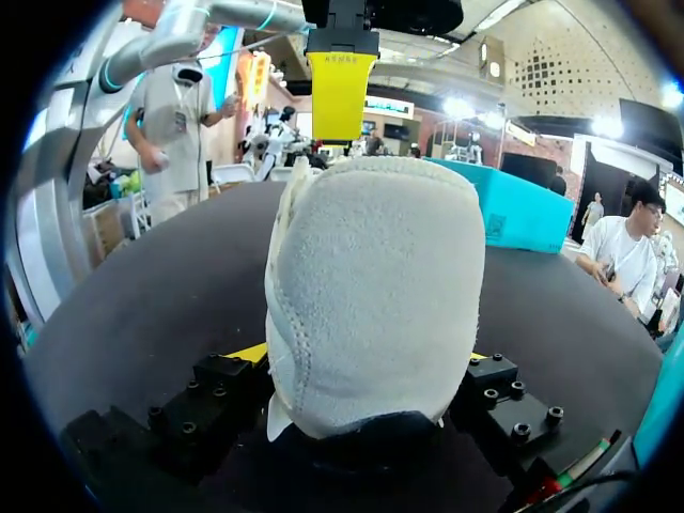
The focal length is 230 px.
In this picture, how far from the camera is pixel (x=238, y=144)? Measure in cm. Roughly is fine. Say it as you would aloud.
Three hundred fifty-six centimetres.
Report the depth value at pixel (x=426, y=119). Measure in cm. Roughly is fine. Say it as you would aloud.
Five hundred thirty-three centimetres.
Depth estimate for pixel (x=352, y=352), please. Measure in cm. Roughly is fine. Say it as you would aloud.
Five centimetres.
